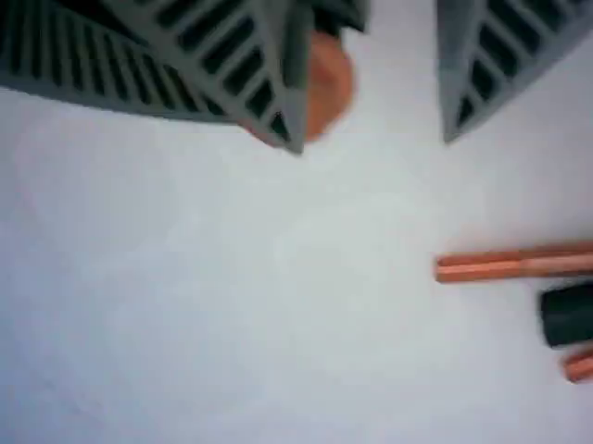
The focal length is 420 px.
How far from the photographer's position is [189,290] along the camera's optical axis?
242 millimetres

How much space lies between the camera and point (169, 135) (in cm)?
26.1

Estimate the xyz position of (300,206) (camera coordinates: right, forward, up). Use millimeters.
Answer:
(9, 269, 6)

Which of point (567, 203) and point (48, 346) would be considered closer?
point (48, 346)

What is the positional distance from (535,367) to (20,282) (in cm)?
31.8

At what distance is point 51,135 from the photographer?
9.66 inches

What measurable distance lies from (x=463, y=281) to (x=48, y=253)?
25.3 cm

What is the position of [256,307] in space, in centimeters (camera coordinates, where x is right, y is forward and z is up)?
(-1.8, 24.8, -5.4)

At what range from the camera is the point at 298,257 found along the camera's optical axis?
0.261m

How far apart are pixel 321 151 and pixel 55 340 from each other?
19.1 cm

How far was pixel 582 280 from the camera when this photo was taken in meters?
0.301

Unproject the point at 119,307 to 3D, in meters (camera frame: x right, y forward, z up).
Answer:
(-0.092, 0.231, -0.050)

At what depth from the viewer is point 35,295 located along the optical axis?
22.4 centimetres

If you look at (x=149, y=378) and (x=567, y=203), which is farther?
(x=567, y=203)

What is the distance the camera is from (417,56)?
0.318 m

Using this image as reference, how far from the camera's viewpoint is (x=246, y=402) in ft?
0.767

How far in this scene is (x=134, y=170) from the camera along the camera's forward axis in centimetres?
25.1

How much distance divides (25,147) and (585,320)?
37.0cm

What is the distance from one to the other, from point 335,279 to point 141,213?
0.124 meters

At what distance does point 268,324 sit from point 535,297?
0.188 metres
